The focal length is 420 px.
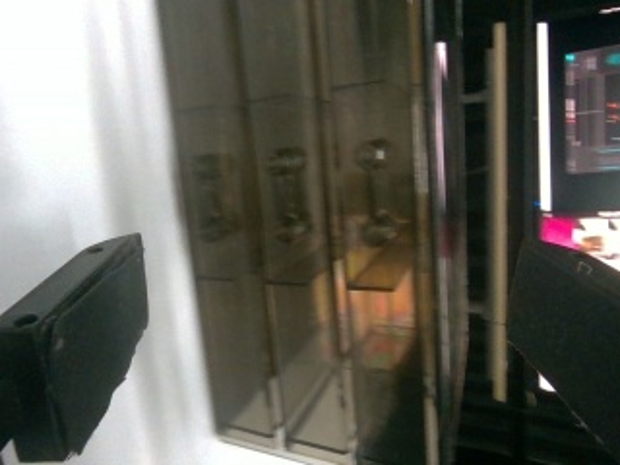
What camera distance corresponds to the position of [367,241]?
151mm

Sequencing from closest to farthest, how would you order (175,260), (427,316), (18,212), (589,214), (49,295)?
(49,295) → (18,212) → (427,316) → (175,260) → (589,214)

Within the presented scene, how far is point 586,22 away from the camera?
1332 mm

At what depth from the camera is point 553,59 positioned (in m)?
1.387

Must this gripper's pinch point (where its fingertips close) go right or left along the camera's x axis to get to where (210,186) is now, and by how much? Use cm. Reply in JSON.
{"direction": "left", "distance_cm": 4.3}

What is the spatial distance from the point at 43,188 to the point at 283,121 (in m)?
0.082

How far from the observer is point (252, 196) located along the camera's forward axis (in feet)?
0.537

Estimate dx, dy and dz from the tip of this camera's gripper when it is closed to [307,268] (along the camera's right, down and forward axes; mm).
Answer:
(-3, 7, 49)

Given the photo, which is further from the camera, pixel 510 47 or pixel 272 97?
pixel 510 47

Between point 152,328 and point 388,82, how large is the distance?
126mm

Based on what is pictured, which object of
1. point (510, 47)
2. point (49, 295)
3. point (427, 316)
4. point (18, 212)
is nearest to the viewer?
point (49, 295)

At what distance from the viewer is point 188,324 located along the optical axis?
18.3cm

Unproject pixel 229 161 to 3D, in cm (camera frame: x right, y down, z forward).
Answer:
(-3.2, -2.8, 16.5)

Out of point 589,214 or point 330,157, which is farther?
point 589,214

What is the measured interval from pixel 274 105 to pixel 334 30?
0.033m

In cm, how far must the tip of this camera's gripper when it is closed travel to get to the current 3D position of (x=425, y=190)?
5.0

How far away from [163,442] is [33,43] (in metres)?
0.153

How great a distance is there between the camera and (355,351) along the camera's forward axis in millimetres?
162

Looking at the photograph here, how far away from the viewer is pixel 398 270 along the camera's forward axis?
14.9cm

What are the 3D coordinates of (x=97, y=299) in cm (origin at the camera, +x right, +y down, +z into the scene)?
(-3.6, 1.1, 7.0)

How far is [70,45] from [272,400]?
0.508ft

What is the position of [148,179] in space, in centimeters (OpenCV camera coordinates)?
(-6.4, -2.1, 16.2)

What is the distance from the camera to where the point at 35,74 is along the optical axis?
0.121 metres

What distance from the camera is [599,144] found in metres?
1.403

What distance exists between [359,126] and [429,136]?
0.023 m

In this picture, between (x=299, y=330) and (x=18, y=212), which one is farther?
(x=299, y=330)

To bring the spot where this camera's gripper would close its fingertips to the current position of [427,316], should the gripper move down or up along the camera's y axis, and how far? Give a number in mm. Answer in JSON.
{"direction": "down", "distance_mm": 23}
